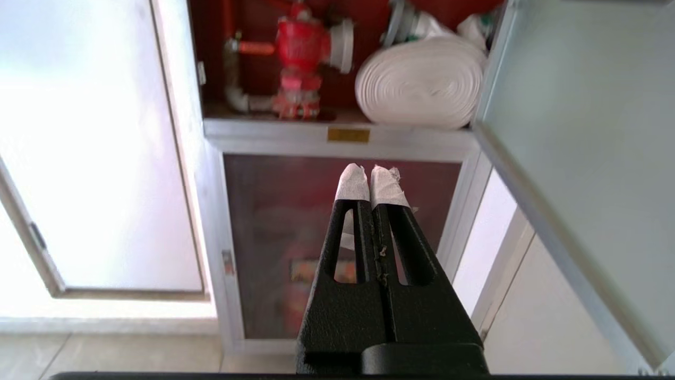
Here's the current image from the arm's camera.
**Question:** how far between the door at column 581, row 132 and the spot at column 259, row 121
Answer in meters.
**Answer:** 0.573 m

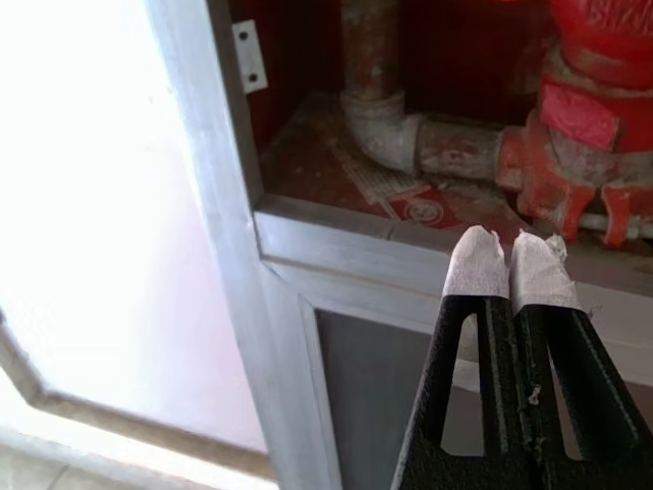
**Question:** how far between the valve at column 640, row 3 and the spot at column 103, row 440
Answer in meters.
**Answer:** 1.251 m

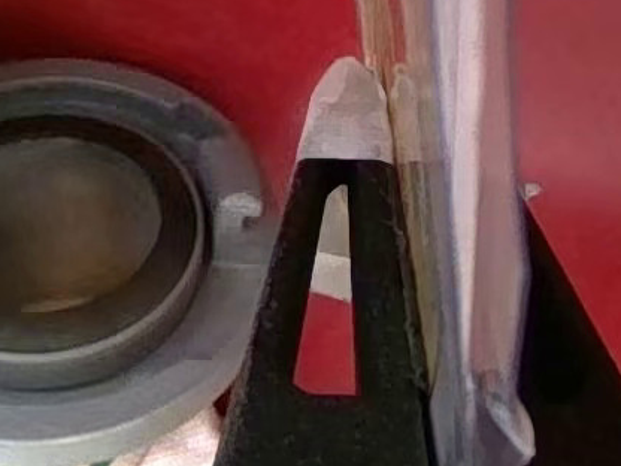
**Question:** how far between the spot at column 244, row 221 and the spot at column 573, row 235
Answer in meters.
**Answer:** 0.089 m

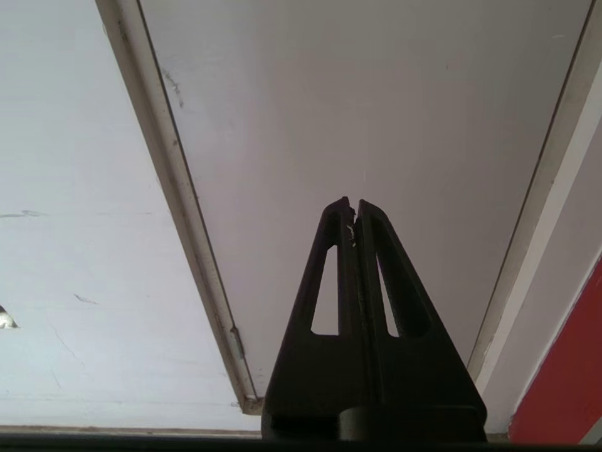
**Question:** how far between the spot at column 98, row 193 and the spot at column 263, row 165
Answer in meters.
**Answer:** 0.249 m

